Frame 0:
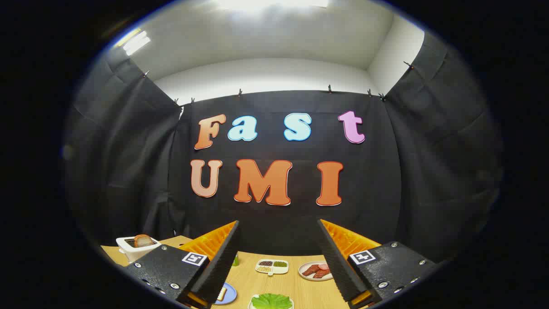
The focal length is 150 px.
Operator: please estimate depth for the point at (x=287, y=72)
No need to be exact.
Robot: approximately 1725 millimetres
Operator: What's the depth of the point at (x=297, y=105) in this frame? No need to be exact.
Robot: approximately 1030 millimetres
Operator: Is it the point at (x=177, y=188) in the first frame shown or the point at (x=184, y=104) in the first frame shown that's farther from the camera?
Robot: the point at (x=184, y=104) in the first frame shown
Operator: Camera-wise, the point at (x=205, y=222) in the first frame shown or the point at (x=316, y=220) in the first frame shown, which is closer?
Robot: the point at (x=316, y=220) in the first frame shown
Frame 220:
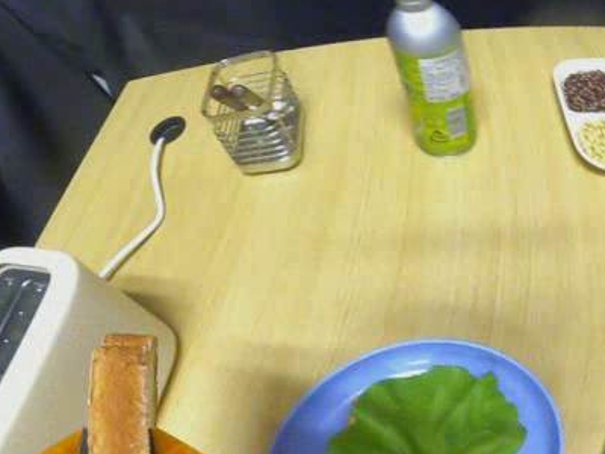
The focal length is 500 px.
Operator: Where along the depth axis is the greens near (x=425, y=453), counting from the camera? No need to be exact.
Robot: approximately 286 millimetres
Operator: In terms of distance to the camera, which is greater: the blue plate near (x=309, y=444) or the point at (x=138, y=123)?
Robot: the point at (x=138, y=123)
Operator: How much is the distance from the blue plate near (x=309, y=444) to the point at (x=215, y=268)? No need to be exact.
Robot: approximately 224 millimetres
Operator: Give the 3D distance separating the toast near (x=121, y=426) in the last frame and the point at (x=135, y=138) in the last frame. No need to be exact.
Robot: approximately 618 millimetres
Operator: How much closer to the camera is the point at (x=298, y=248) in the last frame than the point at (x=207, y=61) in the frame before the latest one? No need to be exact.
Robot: 1352 millimetres
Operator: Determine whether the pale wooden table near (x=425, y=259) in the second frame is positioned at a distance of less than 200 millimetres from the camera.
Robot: no
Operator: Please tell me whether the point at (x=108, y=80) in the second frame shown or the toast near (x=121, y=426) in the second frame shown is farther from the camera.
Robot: the point at (x=108, y=80) in the second frame shown
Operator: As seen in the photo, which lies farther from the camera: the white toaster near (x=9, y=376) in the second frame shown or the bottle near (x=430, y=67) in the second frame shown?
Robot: the bottle
